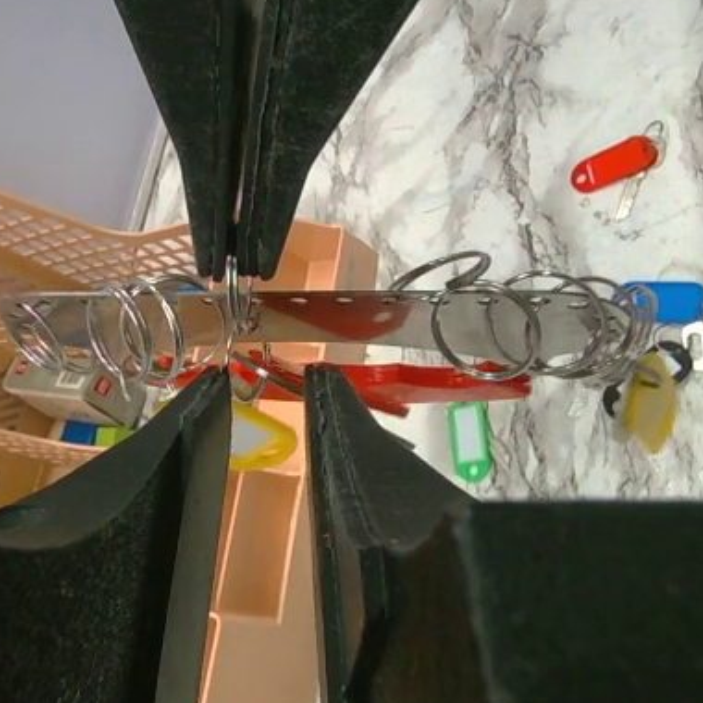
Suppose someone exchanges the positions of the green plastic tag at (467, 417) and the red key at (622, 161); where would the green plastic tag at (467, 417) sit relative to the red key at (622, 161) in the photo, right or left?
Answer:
right
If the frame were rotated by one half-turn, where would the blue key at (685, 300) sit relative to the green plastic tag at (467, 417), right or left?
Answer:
left
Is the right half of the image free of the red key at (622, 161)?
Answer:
no
